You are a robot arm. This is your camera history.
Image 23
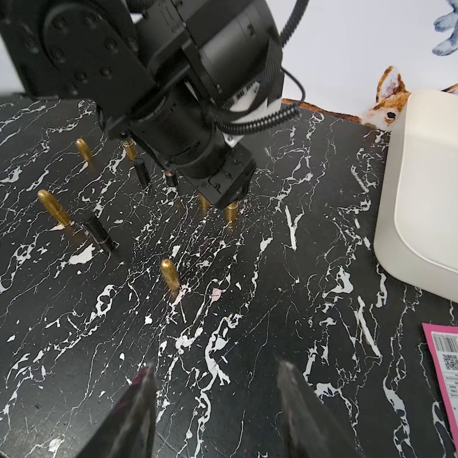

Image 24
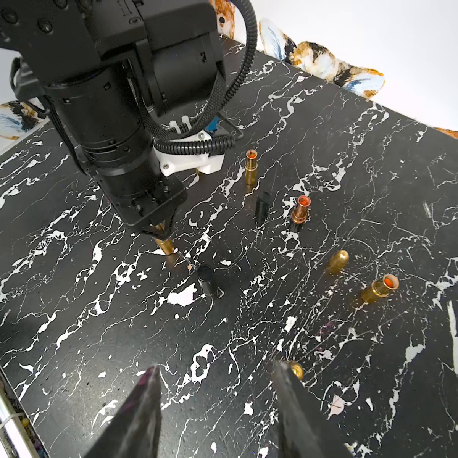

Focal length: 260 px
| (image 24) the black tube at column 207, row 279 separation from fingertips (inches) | 8 |
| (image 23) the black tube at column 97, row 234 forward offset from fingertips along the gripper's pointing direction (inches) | 10 |
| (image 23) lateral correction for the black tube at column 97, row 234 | left |
